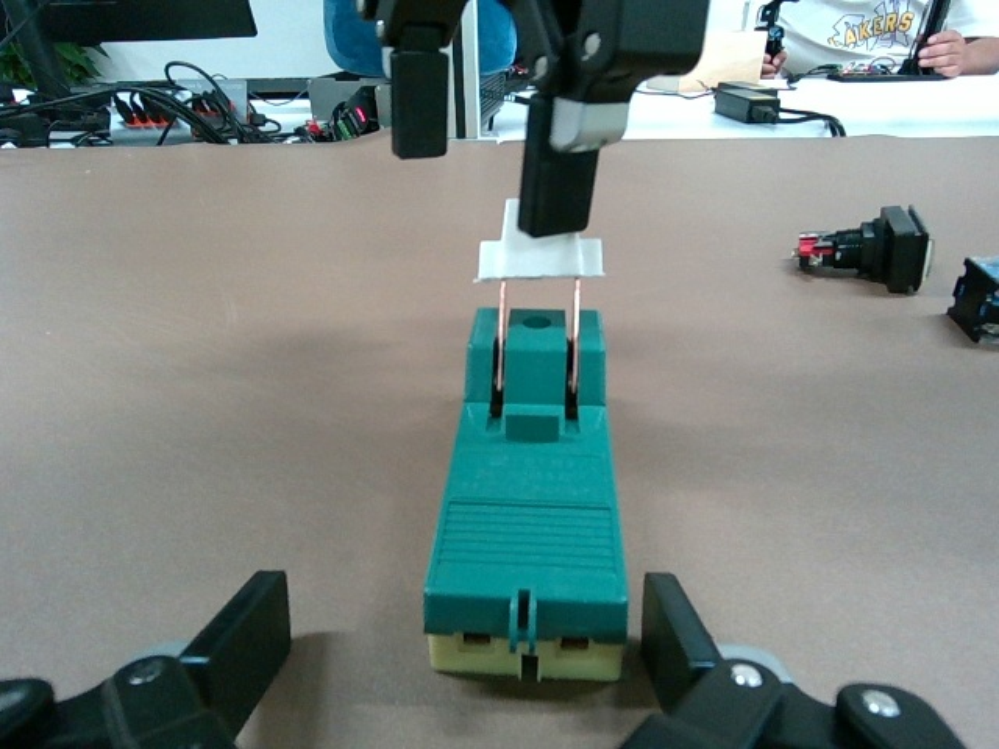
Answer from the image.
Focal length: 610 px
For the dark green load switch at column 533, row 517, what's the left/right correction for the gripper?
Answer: Right 17mm
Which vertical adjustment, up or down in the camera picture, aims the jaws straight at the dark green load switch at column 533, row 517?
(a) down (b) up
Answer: (b) up
